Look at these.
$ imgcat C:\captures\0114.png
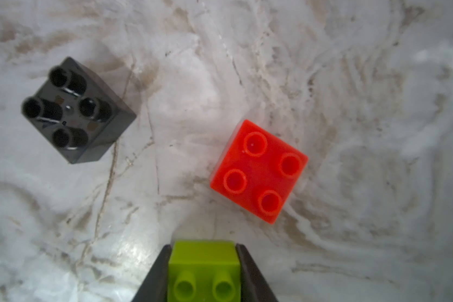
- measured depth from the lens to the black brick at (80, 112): 7 cm
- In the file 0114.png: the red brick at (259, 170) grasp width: 3 cm
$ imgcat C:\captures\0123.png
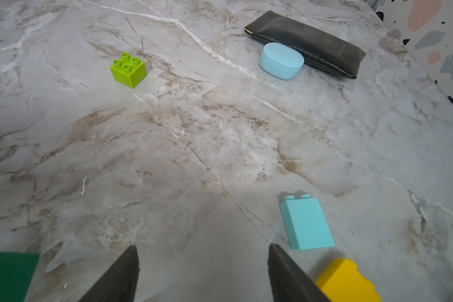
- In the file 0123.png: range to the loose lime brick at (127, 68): 23 cm
